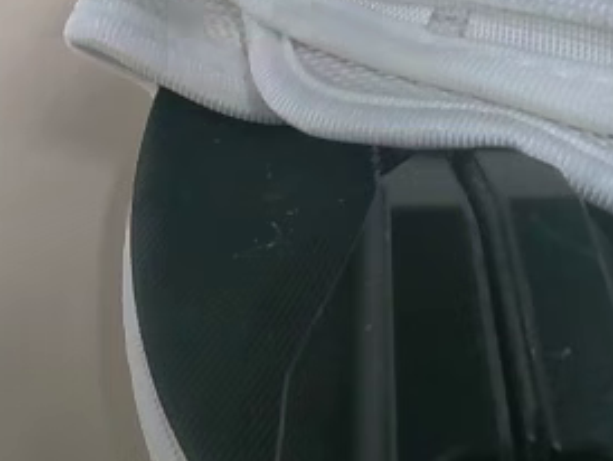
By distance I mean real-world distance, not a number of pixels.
point 45,249 to point 90,316 dist: 0.6 inches
point 303,236 depth (from camera): 4.0 inches
farther target (point 90,316, point 484,180): Point 90,316
